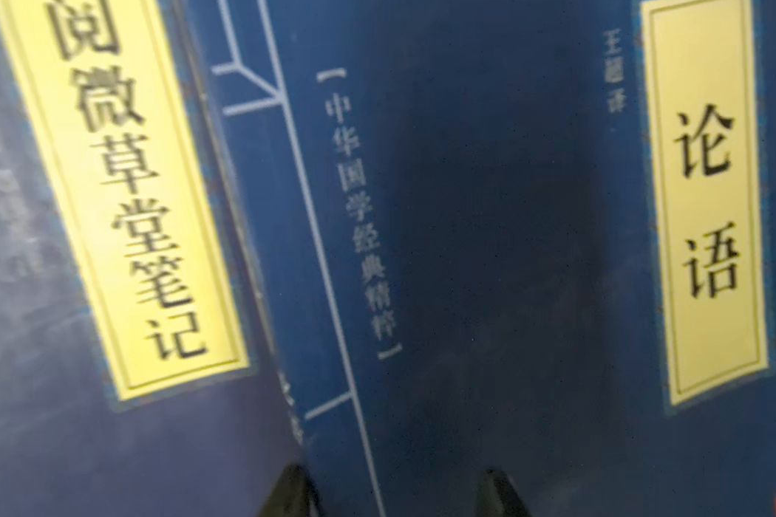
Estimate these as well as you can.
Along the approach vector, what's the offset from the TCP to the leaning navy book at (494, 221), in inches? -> 1
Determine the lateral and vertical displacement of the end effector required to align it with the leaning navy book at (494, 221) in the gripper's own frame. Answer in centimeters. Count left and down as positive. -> (-2, -4)
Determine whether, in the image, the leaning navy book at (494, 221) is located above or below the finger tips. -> above
